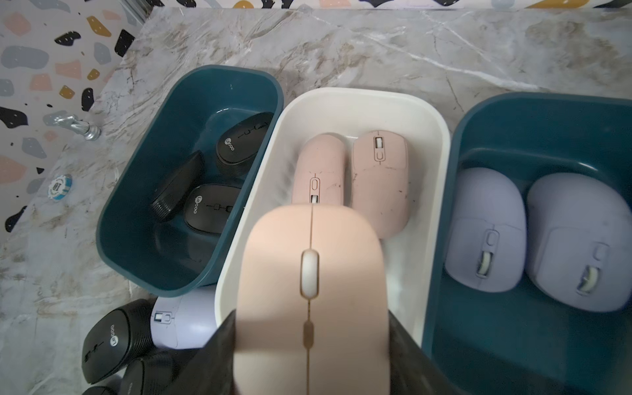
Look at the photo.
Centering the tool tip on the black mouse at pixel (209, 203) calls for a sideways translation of 12.0 centimetres to the left.
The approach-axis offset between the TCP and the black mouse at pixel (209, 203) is 16.3 centimetres.
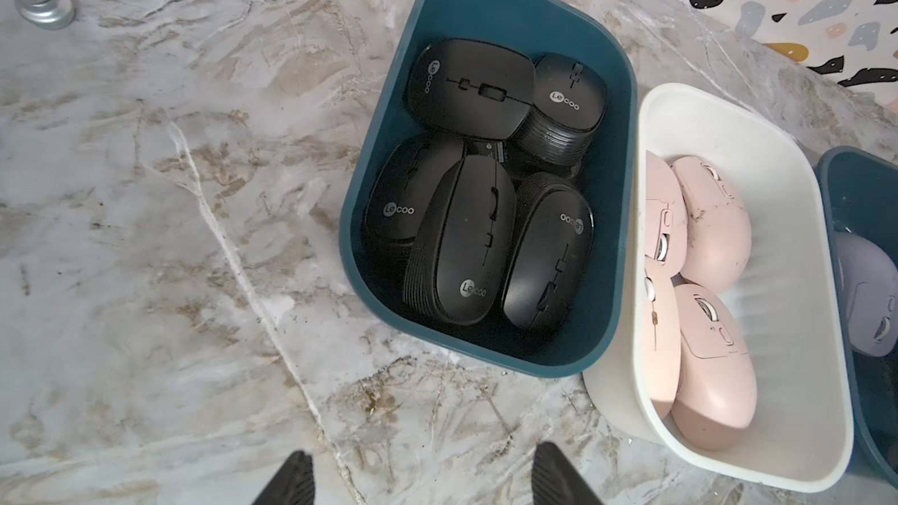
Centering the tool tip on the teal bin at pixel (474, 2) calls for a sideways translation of 4.2 centimetres to the right.
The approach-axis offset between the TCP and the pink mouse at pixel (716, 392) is 12.8 centimetres.
